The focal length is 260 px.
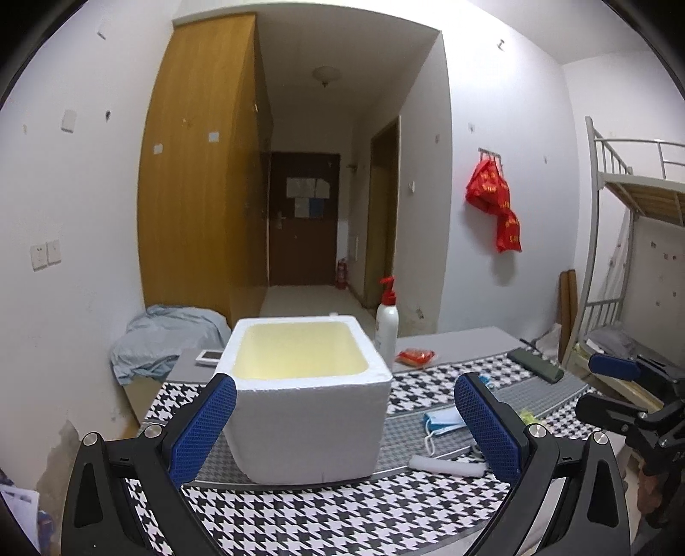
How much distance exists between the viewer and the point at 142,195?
1.111 metres

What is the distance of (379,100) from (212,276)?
2.594 m

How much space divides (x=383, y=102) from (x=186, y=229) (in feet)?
7.709

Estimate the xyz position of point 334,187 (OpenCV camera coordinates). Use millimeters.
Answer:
(-150, -1658, 3745)

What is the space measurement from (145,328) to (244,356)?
124.1 centimetres

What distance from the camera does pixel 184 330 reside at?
45.23 inches

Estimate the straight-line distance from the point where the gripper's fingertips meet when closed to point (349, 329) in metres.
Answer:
0.226

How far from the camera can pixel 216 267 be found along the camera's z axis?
4.417ft

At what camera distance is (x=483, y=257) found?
1541mm

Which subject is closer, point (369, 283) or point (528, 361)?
point (528, 361)

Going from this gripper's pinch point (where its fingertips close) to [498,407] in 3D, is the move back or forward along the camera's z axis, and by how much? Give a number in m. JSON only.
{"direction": "back", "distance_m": 0.053}

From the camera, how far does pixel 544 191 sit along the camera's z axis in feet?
4.941

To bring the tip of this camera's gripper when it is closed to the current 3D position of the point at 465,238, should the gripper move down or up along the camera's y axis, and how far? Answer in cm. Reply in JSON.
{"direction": "up", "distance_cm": 39.7}

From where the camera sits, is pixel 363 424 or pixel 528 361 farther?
pixel 528 361

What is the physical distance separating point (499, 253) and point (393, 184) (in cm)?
124.9

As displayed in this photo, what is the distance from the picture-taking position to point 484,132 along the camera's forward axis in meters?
1.290

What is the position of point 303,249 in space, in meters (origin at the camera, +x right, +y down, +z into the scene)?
(-0.626, -0.732, 3.939)

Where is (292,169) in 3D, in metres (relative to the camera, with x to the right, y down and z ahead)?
(-0.772, -1.915, 3.545)

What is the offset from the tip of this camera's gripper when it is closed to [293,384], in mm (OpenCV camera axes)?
(-46, 43, 96)

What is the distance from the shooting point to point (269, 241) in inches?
149.37

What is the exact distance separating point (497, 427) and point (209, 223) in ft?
4.925

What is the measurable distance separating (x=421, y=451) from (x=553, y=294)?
2.327 meters

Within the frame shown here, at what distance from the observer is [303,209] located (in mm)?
3759

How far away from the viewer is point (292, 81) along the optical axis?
2.044 m

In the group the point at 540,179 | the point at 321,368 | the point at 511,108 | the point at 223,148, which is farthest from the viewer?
the point at 540,179

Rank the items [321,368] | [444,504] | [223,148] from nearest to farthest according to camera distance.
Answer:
[444,504] → [321,368] → [223,148]

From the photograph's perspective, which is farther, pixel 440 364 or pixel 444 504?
pixel 440 364
